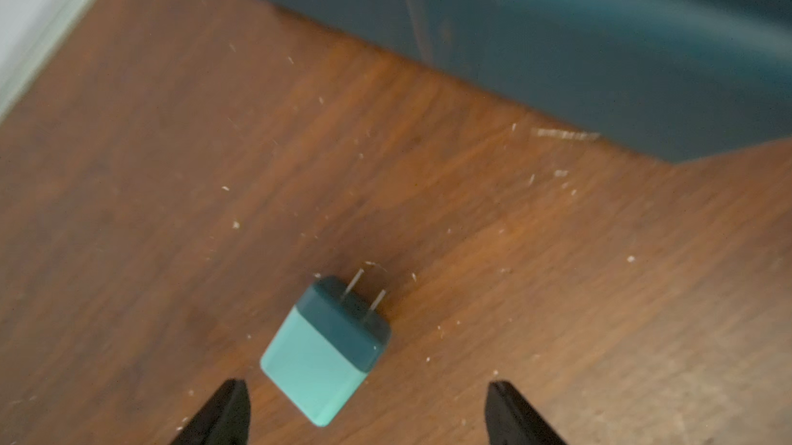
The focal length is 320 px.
The breadth of the teal plug is about 40 mm.
